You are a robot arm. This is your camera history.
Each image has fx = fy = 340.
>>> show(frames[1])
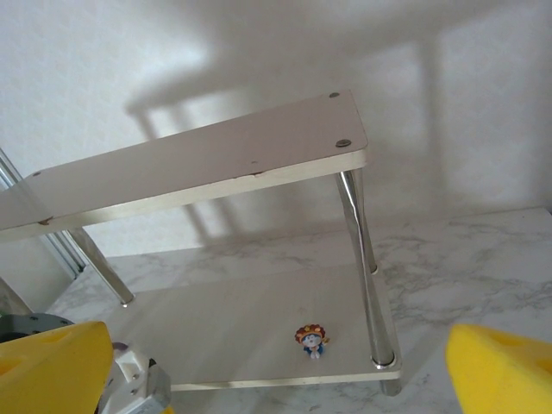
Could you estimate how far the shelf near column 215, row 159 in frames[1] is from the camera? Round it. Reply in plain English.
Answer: The shelf near column 215, row 159 in frames[1] has a depth from the camera of 33 centimetres.
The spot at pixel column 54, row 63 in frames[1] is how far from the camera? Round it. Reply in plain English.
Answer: The spot at pixel column 54, row 63 in frames[1] lies at roughly 65 centimetres from the camera.
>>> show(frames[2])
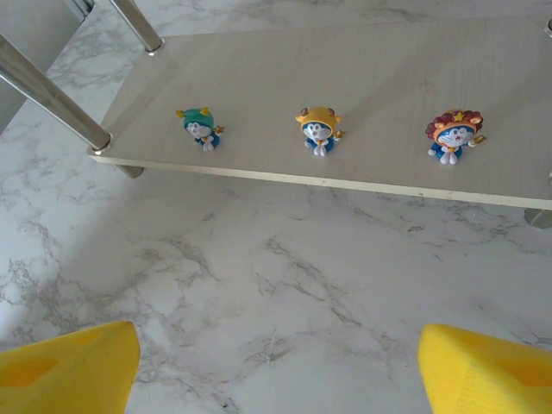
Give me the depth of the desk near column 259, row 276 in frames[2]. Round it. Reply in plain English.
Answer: The distance from the camera to the desk near column 259, row 276 in frames[2] is 35 centimetres.
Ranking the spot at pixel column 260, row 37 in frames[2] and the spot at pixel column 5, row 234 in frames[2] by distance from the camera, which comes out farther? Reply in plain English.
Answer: As for the spot at pixel column 260, row 37 in frames[2] and the spot at pixel column 5, row 234 in frames[2], the farther away is the spot at pixel column 5, row 234 in frames[2].
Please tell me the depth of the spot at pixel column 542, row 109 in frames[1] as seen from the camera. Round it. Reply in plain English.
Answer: The estimated depth of the spot at pixel column 542, row 109 in frames[1] from the camera is 55 centimetres.
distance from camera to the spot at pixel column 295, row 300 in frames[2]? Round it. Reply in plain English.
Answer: The photo places the spot at pixel column 295, row 300 in frames[2] at a depth of 33 centimetres.
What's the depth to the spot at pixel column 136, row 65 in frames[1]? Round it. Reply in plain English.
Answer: The spot at pixel column 136, row 65 in frames[1] has a depth from the camera of 63 centimetres.
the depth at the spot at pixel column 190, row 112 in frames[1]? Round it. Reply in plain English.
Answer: The distance between the lens and the spot at pixel column 190, row 112 in frames[1] is 66 centimetres.
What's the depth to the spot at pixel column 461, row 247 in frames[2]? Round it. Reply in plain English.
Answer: The camera sees the spot at pixel column 461, row 247 in frames[2] at a depth of 31 centimetres.
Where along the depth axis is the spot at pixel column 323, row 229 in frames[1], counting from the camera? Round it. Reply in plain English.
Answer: The camera is separated from the spot at pixel column 323, row 229 in frames[1] by 77 centimetres.
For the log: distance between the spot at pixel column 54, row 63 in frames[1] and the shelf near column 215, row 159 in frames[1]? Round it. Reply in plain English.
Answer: The distance from the spot at pixel column 54, row 63 in frames[1] to the shelf near column 215, row 159 in frames[1] is 54 centimetres.
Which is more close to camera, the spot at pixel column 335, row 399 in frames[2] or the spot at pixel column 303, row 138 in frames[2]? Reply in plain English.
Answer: Comparing the spot at pixel column 335, row 399 in frames[2] and the spot at pixel column 303, row 138 in frames[2], the smaller distance from the camera belongs to the spot at pixel column 335, row 399 in frames[2].
